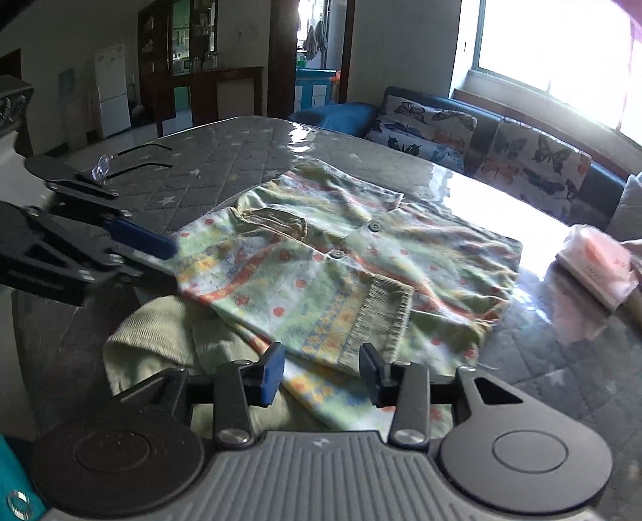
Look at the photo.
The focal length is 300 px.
beige ribbed garment (x, y): 160,332
the surface at 471,207 z distance from camera: 41 cm
